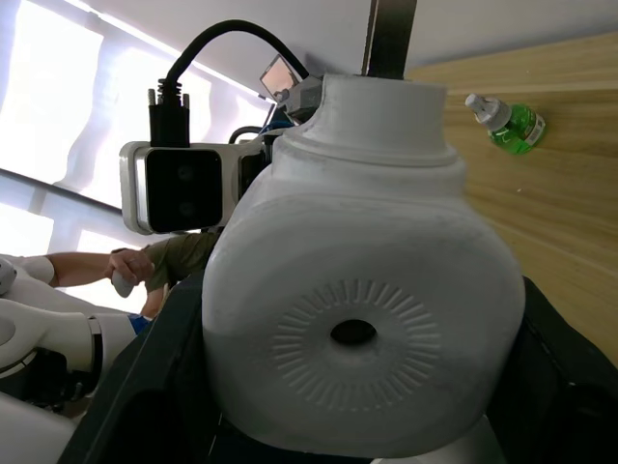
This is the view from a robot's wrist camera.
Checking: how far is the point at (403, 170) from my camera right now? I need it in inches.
Close to 2.5 in.
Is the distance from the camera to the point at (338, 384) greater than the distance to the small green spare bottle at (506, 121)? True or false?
false
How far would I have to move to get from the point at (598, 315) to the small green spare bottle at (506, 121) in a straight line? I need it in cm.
I get 19.6 cm.
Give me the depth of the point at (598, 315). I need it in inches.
Its depth is about 10.5 in.
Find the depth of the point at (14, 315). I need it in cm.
27.0 cm from the camera.
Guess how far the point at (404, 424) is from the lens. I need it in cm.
7.3 cm.
